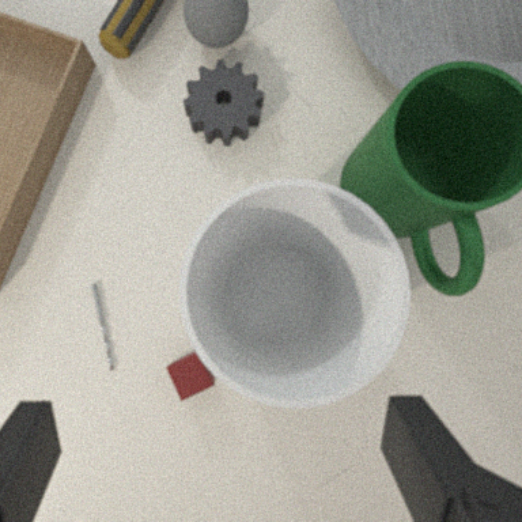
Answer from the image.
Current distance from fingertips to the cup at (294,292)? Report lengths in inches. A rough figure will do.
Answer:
6 in
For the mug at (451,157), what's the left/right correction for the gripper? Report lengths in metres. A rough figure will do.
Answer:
right 0.14 m
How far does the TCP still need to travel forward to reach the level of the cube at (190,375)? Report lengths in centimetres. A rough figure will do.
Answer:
10 cm
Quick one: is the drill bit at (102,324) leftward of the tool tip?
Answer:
yes
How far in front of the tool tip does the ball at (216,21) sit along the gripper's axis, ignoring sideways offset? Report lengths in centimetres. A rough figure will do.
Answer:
19 cm
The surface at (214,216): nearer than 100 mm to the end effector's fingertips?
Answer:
yes
